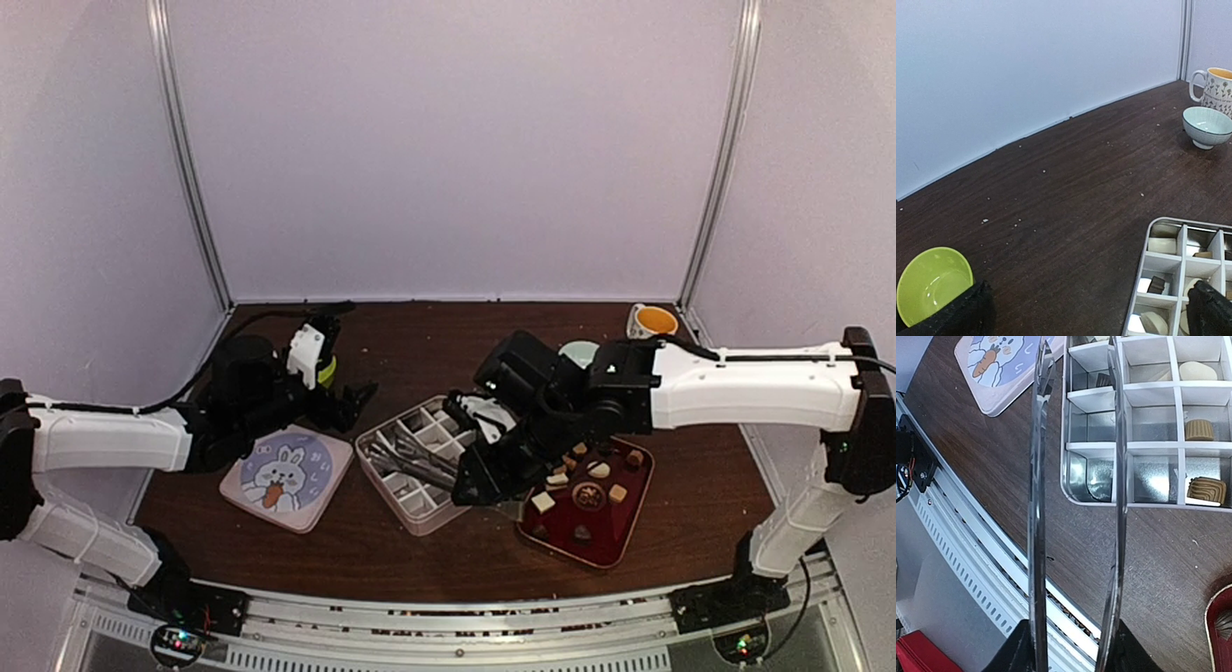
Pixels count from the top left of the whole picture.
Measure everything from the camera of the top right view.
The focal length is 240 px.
tool-frame planar gripper move to the green bowl at pixel (932, 283) - 21.0 centimetres left, 14.5 centimetres down
Euclidean distance to the box at pixel (1167, 263) from fingertips - 16.8 centimetres
fingertips to the green bowl at pixel (932, 283) along approach axis - 9.6 centimetres
